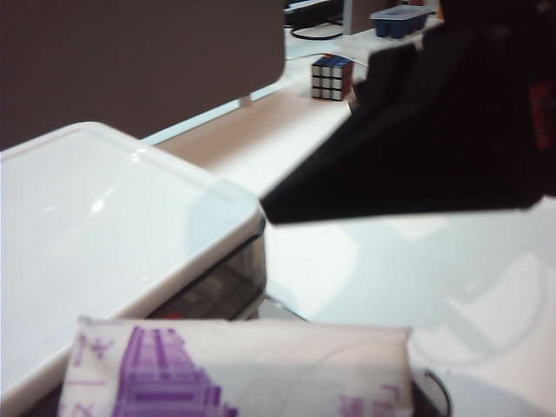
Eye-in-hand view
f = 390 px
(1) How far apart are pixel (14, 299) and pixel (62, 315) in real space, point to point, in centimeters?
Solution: About 2.3 cm.
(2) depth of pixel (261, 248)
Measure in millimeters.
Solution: About 201 mm.
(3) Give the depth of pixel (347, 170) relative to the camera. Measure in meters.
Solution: About 0.134 m.
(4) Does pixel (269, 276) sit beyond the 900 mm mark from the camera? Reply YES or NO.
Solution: NO.
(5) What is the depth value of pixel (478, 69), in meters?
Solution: About 0.116 m.
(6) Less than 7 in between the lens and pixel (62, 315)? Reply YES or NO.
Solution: YES.
